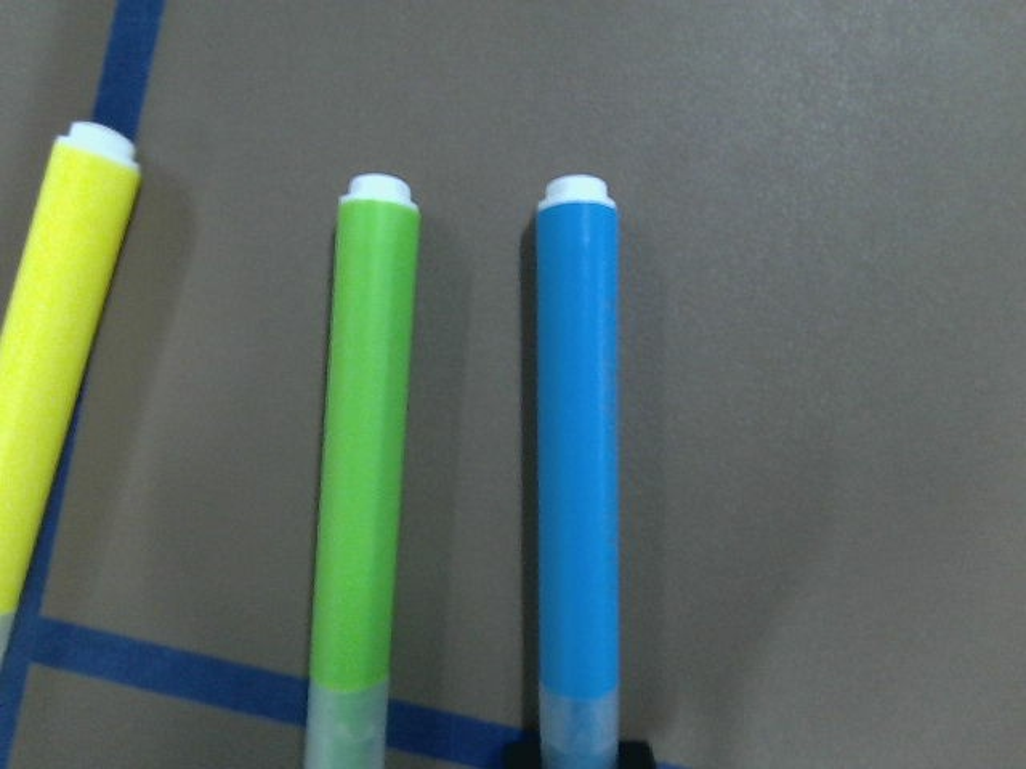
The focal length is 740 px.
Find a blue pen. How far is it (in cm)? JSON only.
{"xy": [579, 577], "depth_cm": 13.7}
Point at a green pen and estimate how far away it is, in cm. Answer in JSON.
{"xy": [379, 220], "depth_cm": 14.2}
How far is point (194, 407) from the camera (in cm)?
15.6
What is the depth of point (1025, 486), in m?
0.151
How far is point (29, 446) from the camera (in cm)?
14.5
